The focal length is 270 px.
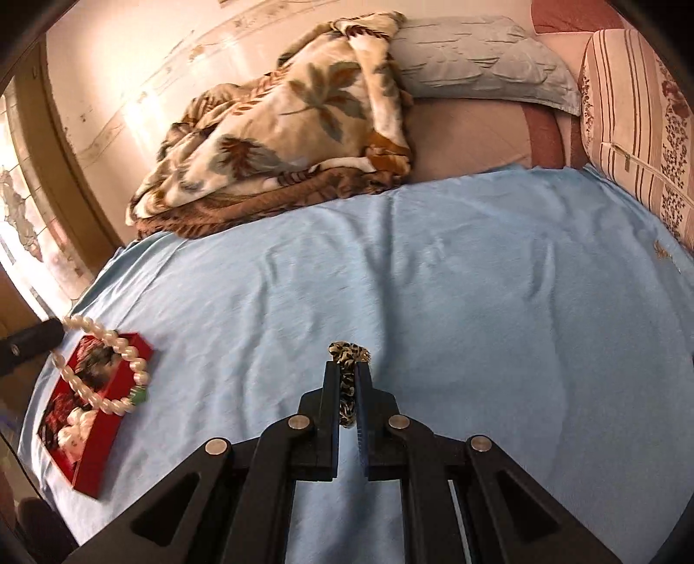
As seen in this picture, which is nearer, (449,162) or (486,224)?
(486,224)

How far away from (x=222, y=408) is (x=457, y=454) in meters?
0.202

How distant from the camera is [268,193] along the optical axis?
0.458 m

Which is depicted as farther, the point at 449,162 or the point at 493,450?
the point at 449,162

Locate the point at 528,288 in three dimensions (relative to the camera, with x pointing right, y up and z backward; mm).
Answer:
(169, 10, -199)

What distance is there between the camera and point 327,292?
10.84 inches

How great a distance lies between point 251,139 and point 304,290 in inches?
12.00

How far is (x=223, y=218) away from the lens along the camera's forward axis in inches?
20.02

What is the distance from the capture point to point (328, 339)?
23.0 cm

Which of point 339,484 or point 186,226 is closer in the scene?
point 339,484

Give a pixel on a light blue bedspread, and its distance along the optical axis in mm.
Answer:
(433,281), 242 mm

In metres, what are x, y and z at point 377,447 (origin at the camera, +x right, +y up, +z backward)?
(0.010, -0.044, -0.069)

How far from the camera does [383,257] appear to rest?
28.4 cm

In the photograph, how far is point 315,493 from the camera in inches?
5.36

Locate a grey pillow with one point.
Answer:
(477, 61)

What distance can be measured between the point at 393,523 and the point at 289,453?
4.24 inches

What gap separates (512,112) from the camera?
1.067 feet

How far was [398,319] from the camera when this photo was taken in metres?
0.224

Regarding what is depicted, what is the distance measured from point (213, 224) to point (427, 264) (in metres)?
0.478
